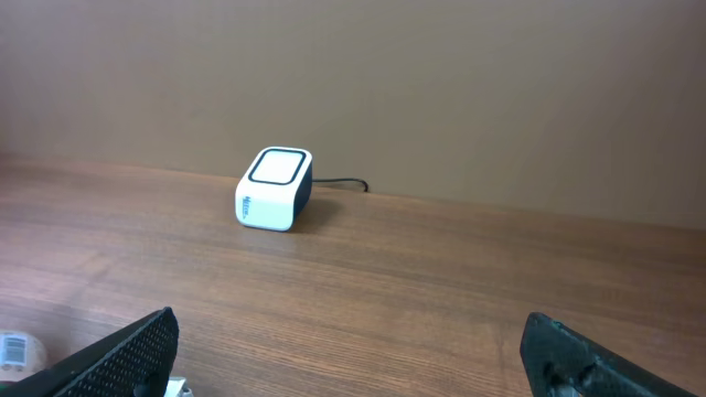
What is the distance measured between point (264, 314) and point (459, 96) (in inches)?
16.39

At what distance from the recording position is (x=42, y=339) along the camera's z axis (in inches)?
12.83

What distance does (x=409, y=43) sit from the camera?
53.0cm

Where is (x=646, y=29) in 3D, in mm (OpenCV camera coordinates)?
(386, -218, 460)

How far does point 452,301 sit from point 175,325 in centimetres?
33.7

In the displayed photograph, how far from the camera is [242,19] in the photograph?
1.875ft

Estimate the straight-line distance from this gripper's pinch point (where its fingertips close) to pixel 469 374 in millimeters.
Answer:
256

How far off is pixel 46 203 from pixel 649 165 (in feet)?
3.089

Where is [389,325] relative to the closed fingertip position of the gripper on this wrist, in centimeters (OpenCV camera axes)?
(3.9, 9.1, 25.5)

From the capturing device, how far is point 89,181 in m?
0.662

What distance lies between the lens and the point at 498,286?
40.9 cm

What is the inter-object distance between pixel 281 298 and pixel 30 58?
0.736m

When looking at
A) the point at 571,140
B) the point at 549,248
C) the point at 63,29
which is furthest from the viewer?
the point at 63,29

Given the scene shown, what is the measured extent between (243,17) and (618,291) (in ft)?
2.104

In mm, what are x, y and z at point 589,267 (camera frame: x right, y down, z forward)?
(301, 88, 445)

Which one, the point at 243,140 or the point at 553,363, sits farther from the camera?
the point at 243,140

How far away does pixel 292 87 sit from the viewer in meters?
0.599

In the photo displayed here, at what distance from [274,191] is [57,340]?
0.274 metres

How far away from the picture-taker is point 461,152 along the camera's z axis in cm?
58.0

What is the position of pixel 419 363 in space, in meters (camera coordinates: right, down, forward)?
(0.061, 0.144, 0.309)

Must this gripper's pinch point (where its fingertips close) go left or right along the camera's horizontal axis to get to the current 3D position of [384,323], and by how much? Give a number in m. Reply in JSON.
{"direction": "right", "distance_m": 0.034}

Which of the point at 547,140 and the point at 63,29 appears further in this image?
the point at 63,29

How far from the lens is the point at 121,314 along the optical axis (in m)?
0.355

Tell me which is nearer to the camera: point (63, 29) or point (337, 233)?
point (337, 233)

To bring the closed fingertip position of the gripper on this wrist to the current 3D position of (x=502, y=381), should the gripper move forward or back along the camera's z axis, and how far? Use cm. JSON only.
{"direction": "forward", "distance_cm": 20.0}

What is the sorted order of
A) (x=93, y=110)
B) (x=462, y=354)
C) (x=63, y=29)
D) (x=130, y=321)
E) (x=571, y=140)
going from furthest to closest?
(x=93, y=110) > (x=63, y=29) > (x=571, y=140) > (x=130, y=321) > (x=462, y=354)

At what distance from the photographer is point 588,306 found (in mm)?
381
